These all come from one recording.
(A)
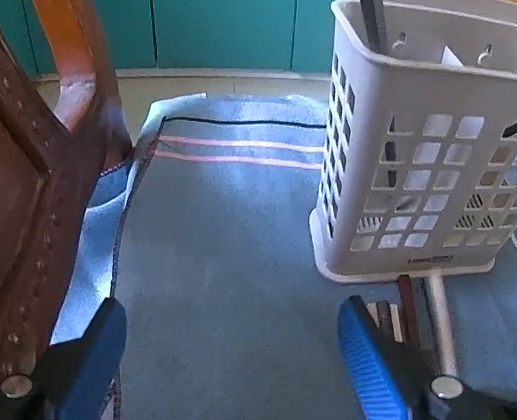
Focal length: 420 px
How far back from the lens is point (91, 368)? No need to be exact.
About 8 centimetres from the camera.
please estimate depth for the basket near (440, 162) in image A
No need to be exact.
19 centimetres from the camera.
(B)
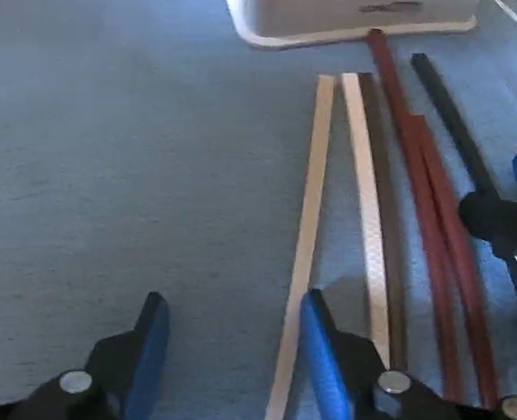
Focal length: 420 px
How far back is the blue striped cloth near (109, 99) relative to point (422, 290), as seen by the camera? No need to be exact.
By about 2 centimetres.
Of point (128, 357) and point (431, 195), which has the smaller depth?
Point (128, 357) is closest.
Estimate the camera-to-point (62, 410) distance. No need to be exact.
Around 7 centimetres.
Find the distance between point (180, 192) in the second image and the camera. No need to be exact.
I'd say 14 centimetres.
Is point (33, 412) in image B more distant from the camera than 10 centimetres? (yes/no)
No
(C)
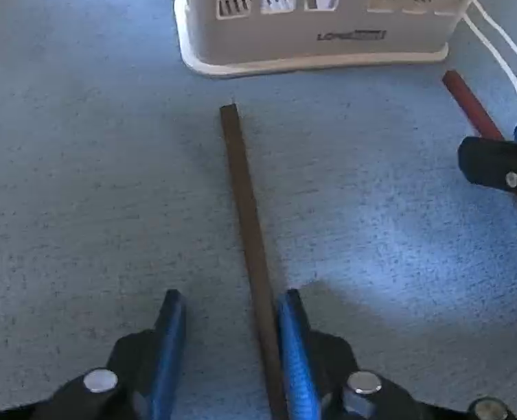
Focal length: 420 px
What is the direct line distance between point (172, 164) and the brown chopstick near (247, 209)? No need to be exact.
Around 3 centimetres, point to point.
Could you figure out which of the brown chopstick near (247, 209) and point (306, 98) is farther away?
It would be point (306, 98).
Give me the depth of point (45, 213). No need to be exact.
It's 13 centimetres away.
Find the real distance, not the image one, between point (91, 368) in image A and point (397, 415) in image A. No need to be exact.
About 7 centimetres apart.
